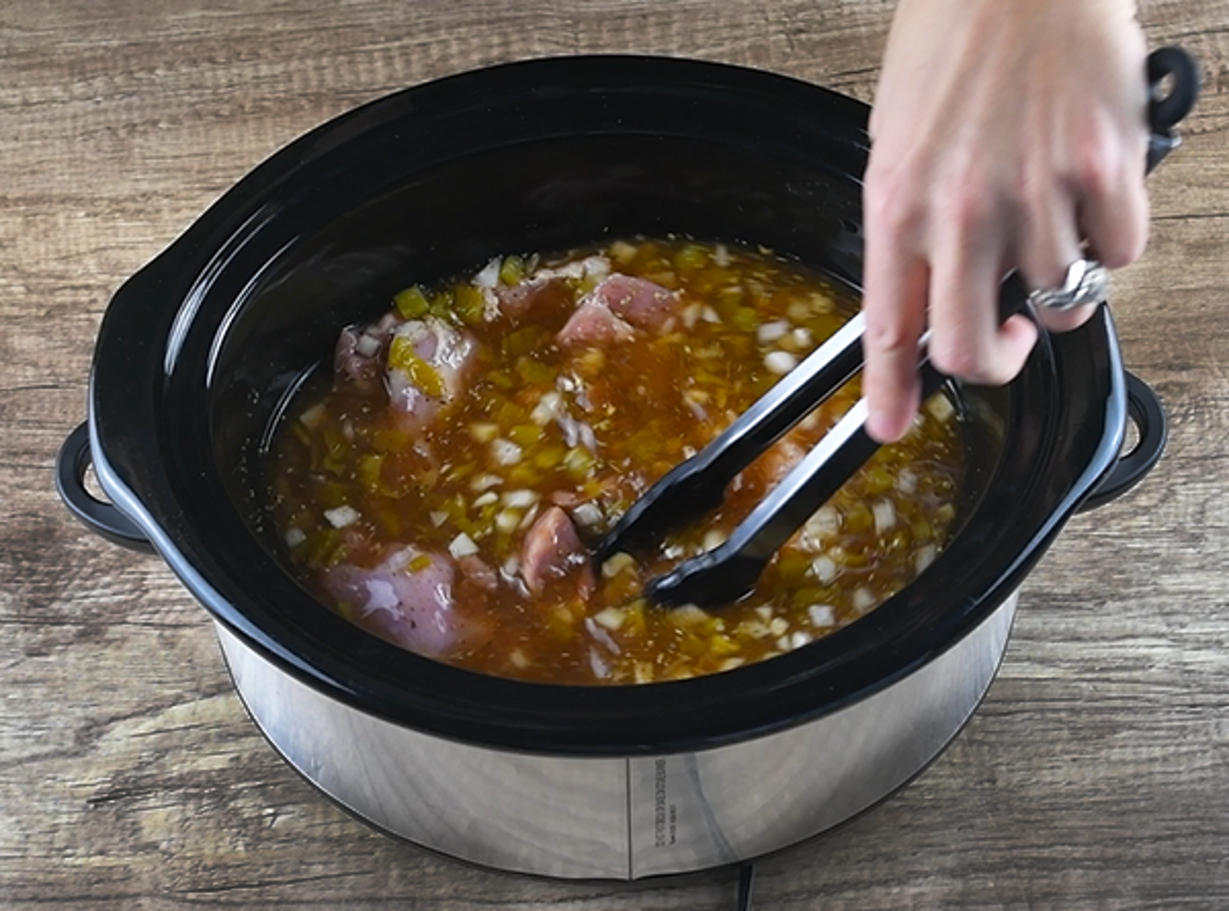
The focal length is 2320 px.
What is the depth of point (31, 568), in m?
0.83
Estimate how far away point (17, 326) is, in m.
0.90
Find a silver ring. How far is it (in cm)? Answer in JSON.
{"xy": [1076, 287], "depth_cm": 58.0}
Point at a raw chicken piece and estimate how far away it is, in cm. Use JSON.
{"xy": [408, 602], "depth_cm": 74.7}
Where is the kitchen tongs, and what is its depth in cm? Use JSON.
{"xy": [803, 400], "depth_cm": 71.7}
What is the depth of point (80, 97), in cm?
99.2
